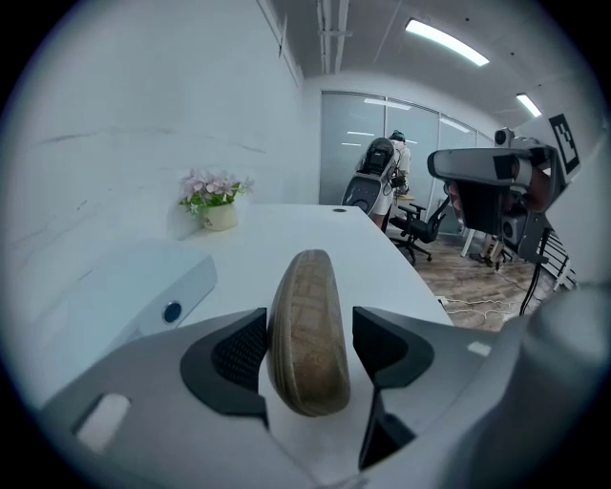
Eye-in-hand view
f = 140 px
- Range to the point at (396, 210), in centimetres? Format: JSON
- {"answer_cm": 202.6}
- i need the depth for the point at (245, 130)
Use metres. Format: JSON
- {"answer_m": 0.575}
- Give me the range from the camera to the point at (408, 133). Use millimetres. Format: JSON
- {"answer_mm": 1620}
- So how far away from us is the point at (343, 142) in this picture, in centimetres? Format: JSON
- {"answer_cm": 185.5}
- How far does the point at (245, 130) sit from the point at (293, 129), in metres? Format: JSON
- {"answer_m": 1.061}
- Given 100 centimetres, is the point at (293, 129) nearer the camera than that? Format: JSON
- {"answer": false}
